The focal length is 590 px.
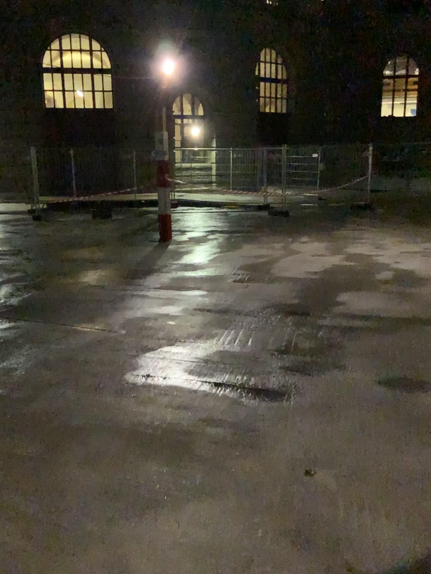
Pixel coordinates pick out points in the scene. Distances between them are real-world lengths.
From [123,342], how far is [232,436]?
6.08ft

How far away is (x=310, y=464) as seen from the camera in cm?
269

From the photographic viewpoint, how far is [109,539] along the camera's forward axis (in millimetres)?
2131

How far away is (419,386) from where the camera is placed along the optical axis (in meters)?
3.66

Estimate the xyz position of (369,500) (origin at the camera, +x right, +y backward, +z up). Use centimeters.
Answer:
(62, -238, -86)

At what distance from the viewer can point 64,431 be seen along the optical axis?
3022mm

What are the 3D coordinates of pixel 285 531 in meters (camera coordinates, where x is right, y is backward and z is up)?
(0.26, -2.18, -0.90)

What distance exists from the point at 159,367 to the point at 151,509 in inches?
69.2

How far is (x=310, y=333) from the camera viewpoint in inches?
191

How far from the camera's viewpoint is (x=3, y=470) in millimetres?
2625

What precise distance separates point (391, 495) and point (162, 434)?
3.80 feet

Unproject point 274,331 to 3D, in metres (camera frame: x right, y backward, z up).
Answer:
(0.49, -4.94, -0.37)

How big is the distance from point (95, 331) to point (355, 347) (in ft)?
6.87

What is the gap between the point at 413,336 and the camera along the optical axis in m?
4.73

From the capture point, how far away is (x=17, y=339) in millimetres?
4655

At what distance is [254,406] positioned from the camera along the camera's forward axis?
3.38 metres
